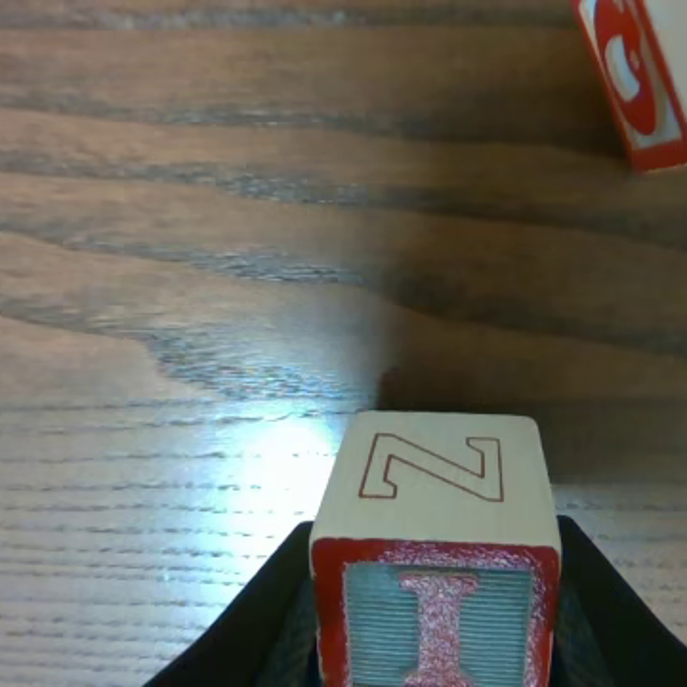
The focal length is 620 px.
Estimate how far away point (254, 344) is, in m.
0.11
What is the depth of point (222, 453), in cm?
11.3
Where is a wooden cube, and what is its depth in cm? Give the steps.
Pixel: (436, 537)
Edges: (312, 549), (560, 549)
Span in pixels = 560 - 312 = 248 px
True span ≈ 3.0 cm
Depth = focal length · true span / span in pixels = 620 · 3.0 / 248 = 7.5 cm
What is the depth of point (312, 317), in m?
0.11
